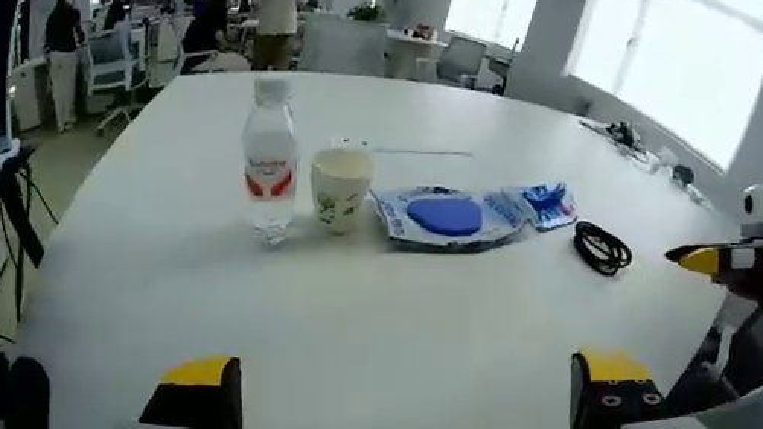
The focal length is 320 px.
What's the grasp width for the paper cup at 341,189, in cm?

6.2 centimetres

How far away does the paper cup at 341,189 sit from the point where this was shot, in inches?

13.0 inches

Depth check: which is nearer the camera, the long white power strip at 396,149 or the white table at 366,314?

the white table

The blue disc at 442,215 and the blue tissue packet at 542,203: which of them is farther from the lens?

the blue tissue packet

